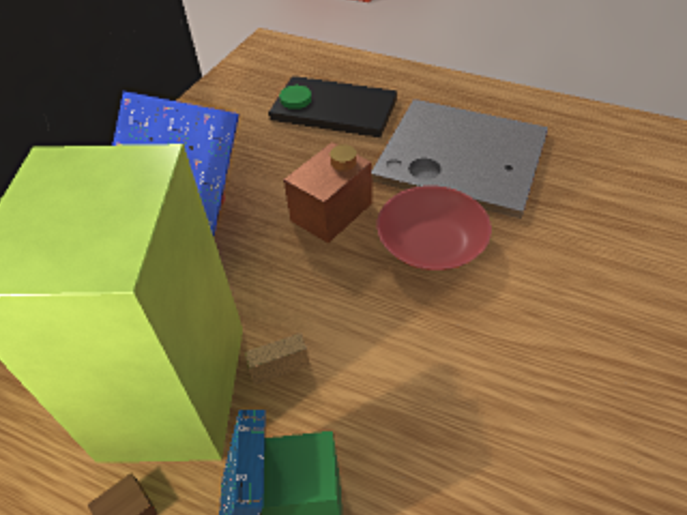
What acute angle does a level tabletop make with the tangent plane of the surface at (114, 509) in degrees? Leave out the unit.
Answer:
0
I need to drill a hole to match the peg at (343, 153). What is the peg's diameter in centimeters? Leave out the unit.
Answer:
3
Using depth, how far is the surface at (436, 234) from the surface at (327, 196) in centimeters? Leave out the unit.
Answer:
14
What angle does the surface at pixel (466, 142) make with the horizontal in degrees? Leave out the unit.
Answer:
0
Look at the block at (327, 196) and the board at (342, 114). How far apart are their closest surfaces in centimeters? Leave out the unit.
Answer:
11
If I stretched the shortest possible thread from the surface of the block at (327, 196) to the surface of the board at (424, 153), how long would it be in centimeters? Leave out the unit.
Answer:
3
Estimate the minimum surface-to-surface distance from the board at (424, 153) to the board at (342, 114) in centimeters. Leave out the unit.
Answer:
2
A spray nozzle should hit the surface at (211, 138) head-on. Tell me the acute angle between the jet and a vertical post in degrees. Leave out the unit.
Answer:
44
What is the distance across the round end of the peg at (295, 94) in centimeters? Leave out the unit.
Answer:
5
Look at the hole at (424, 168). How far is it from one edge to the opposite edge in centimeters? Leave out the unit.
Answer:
4
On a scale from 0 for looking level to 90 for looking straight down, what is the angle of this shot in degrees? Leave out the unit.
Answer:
50
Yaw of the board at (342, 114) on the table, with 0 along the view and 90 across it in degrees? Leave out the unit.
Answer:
69
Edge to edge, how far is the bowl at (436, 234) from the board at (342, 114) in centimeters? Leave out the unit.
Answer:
14
